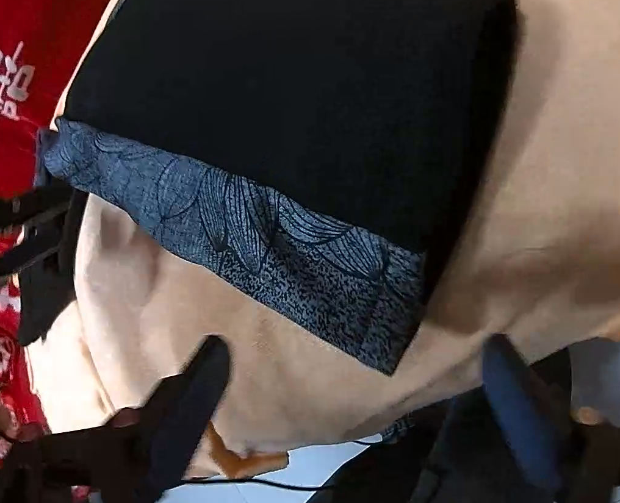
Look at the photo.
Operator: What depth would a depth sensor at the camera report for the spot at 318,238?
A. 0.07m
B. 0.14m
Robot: B. 0.14m
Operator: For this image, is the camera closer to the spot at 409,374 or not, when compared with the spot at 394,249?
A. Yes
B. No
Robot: B. No
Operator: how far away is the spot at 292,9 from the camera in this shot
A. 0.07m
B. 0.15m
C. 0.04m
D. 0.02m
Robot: B. 0.15m
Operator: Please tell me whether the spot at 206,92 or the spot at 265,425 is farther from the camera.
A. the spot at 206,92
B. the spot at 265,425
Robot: B. the spot at 265,425
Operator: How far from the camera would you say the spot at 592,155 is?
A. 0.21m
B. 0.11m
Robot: B. 0.11m
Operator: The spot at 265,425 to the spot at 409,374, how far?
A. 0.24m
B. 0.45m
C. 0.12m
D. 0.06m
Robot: C. 0.12m
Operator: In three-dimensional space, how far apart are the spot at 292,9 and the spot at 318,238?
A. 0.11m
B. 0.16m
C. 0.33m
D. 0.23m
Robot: A. 0.11m
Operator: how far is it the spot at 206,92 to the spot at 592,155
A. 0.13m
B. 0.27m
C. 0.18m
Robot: C. 0.18m
